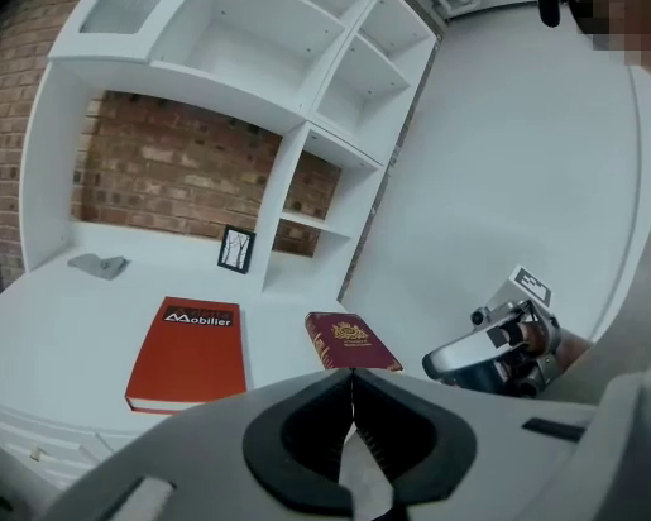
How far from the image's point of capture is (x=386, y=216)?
96.8cm

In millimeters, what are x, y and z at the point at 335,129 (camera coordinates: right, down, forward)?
(20, -358, 472)

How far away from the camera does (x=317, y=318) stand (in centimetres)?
47.2

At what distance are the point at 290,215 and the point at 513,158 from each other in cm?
81.7

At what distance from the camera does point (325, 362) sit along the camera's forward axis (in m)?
0.361

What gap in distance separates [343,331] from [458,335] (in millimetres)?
476

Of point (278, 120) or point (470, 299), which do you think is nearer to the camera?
point (278, 120)

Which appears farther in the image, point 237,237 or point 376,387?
point 237,237

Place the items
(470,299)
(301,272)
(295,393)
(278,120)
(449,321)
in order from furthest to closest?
(301,272)
(449,321)
(470,299)
(278,120)
(295,393)

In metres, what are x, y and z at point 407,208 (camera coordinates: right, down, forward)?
(0.391, -0.260, 0.860)

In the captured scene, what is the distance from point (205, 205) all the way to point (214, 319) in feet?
1.637

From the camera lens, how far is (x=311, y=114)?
0.432m

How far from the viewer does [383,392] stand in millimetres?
70

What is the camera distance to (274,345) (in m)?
0.389

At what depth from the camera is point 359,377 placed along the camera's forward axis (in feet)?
0.298

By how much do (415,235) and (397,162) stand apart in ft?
1.491

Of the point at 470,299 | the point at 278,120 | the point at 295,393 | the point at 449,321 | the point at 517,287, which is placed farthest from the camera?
the point at 449,321

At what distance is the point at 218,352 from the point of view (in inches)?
11.22

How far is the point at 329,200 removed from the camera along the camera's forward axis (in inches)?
34.59

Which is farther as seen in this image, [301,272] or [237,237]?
[301,272]

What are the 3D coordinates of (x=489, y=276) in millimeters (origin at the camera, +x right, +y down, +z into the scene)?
(562, 46, 517)

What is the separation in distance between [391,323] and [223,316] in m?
0.727

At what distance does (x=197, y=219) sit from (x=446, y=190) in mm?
1002
